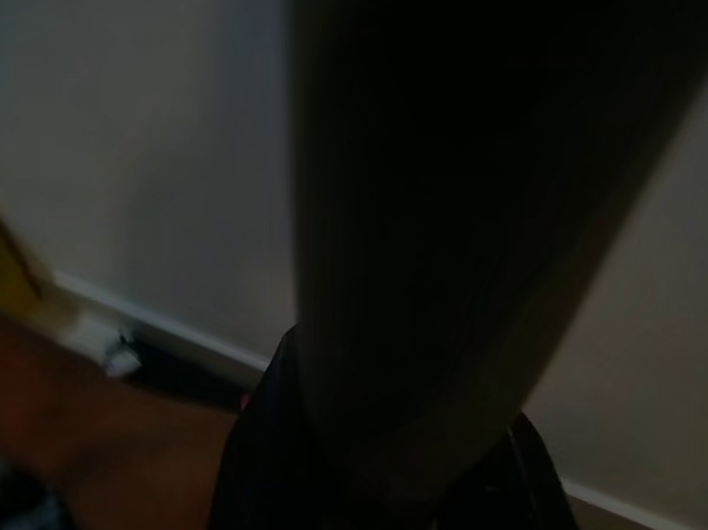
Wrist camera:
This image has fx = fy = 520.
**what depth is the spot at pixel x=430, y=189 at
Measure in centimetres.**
6.9 centimetres

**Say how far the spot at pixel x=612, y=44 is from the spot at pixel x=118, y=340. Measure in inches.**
40.5 inches

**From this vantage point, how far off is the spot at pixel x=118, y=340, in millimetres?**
960 millimetres

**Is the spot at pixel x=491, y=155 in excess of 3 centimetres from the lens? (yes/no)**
yes

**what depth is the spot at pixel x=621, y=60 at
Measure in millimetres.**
70 millimetres

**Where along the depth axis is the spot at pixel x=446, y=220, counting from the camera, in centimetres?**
6.9 centimetres

